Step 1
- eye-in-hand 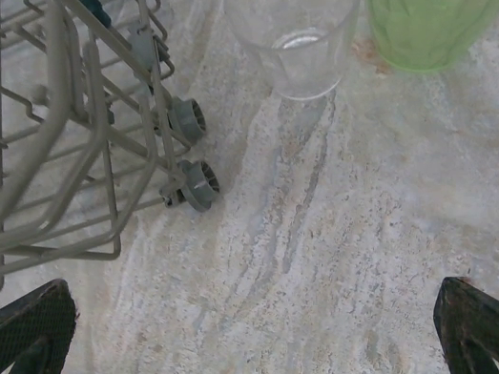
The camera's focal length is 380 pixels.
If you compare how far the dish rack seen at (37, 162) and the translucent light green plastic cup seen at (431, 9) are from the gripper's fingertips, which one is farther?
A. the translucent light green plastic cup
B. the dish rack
A

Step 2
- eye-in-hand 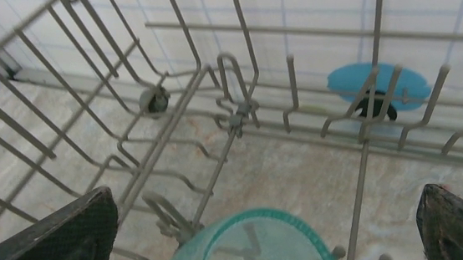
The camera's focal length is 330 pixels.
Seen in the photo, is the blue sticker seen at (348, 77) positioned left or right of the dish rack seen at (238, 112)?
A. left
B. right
B

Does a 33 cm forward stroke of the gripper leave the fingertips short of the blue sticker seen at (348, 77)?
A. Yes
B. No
B

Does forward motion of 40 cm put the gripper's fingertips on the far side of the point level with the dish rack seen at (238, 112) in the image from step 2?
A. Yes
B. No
A

